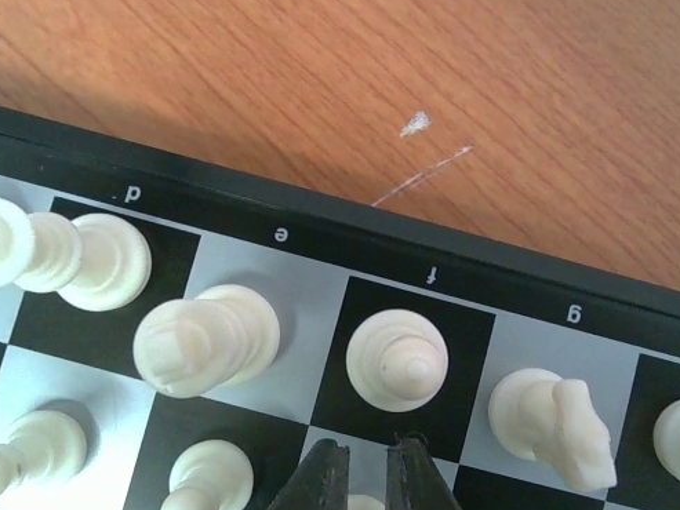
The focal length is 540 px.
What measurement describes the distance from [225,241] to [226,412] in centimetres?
3.5

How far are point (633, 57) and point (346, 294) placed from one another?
9.6 cm

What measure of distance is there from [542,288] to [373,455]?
49mm

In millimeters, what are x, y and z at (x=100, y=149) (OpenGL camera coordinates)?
(-50, 22, -115)

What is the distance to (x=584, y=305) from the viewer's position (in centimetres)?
11.0

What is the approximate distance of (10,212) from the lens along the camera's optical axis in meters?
0.075

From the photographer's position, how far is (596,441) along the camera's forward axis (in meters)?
0.079

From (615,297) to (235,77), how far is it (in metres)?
0.101

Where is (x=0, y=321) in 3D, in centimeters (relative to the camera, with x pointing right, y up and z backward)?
(-6.9, -1.4, -11.1)

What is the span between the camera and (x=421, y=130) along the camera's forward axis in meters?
0.132

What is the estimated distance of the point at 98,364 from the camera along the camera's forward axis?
11.0 centimetres

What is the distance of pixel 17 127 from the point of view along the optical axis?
0.116m

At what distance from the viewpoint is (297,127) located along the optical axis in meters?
0.133

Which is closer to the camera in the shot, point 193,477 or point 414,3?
point 193,477

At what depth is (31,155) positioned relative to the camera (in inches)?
4.54

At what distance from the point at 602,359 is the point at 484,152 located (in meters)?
0.055

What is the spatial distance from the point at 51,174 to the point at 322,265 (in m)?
0.059

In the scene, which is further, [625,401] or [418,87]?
[418,87]

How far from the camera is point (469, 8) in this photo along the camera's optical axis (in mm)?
136

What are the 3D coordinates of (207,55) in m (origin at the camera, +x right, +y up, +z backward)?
(-0.032, 0.048, -0.135)

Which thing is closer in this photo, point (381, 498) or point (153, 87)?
point (381, 498)
